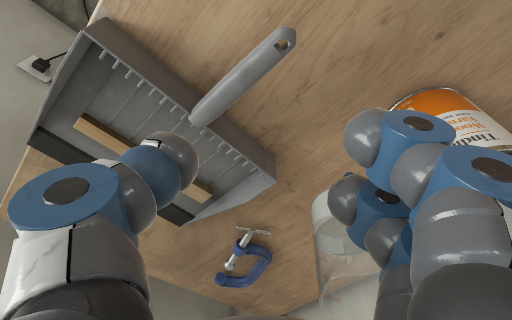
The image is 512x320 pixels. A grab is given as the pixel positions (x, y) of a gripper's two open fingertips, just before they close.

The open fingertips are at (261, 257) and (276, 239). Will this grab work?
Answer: No

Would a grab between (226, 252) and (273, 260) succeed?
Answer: Yes

